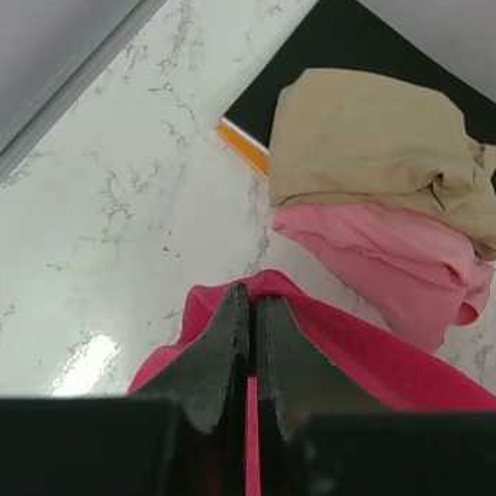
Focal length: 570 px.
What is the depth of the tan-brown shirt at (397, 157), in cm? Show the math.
Real size: about 23.5 cm
Edge pixels: (273, 126), (489, 181)
Size in pixels = sqrt((489 - 273)^2 + (181 - 126)^2) = 223 px
Depth = focal length * real size / size in pixels = 570 * 23.5 / 223 = 60.1 cm
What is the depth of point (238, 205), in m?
0.604
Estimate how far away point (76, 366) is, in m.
0.540
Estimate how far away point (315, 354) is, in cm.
9.8
